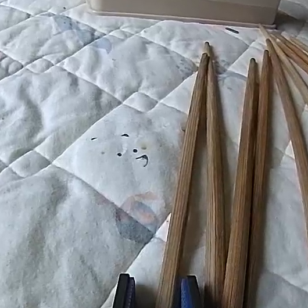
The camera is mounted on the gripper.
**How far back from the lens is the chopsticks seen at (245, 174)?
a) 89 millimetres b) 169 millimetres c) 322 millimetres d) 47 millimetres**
b

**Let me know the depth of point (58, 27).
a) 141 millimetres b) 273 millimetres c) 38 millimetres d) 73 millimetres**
b

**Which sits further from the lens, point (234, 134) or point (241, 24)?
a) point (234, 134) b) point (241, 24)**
b

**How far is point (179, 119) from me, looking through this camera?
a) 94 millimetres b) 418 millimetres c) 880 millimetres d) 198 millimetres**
d

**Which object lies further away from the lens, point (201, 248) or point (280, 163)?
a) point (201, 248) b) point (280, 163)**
b

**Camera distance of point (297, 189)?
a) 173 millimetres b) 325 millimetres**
a

